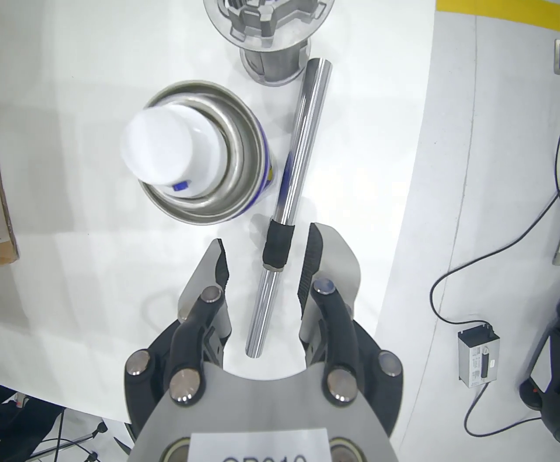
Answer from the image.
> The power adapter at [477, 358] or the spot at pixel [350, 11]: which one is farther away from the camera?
My answer is the power adapter at [477, 358].
